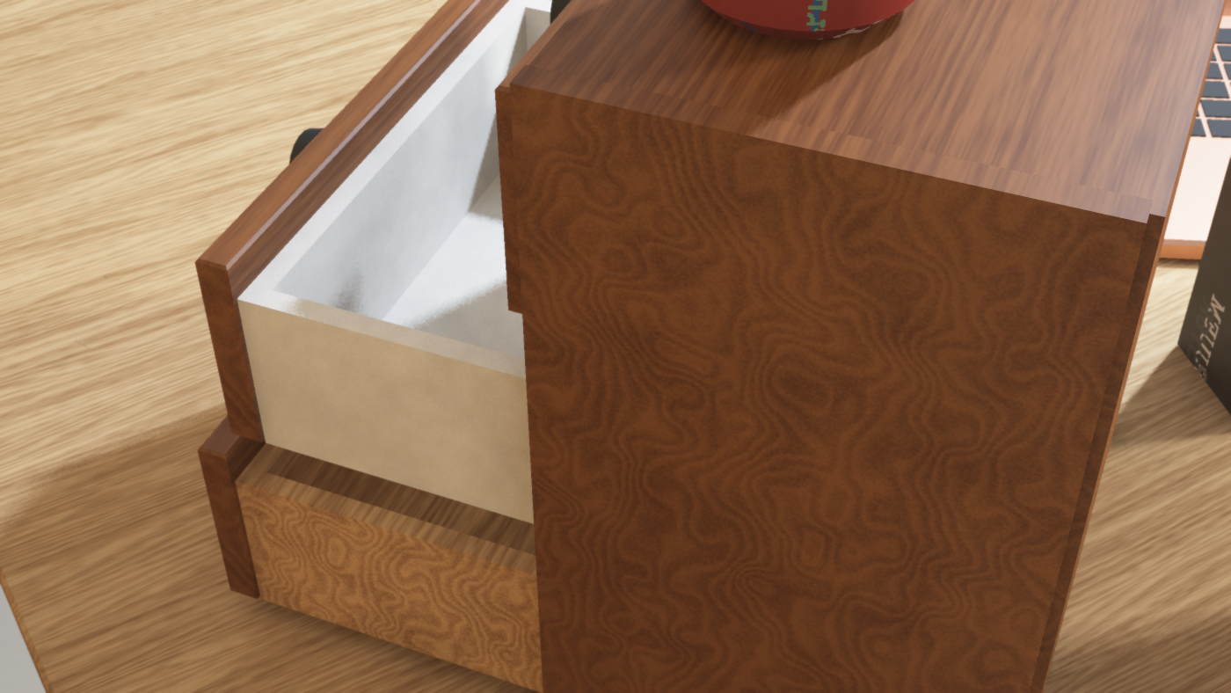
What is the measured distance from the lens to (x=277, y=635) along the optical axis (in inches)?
25.15

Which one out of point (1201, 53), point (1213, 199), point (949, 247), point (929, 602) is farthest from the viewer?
point (1213, 199)

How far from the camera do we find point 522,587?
572 millimetres

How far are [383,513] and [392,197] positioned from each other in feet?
0.37

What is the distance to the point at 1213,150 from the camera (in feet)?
2.82

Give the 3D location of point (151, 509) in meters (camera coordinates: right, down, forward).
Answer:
(-0.191, 0.067, 0.689)

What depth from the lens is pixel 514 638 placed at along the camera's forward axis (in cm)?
59.2

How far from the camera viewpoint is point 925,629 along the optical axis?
0.48m

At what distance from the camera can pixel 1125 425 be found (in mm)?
723

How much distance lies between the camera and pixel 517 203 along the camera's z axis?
441 millimetres

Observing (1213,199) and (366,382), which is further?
(1213,199)

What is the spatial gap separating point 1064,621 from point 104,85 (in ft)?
1.96

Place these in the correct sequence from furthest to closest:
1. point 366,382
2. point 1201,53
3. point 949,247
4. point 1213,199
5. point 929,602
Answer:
point 1213,199, point 366,382, point 929,602, point 1201,53, point 949,247

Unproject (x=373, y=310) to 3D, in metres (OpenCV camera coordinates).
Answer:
(-0.088, -0.013, 0.612)

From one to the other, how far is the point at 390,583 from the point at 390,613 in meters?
0.02

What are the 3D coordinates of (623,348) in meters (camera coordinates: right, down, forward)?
(0.002, 0.001, 0.459)

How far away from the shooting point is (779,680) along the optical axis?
0.52 metres

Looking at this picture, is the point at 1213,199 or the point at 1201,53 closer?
the point at 1201,53

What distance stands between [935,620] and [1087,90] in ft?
0.52

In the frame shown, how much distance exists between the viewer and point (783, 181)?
40.3 centimetres

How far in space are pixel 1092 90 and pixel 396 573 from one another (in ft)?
0.99

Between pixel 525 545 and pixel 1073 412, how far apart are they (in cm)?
29.2
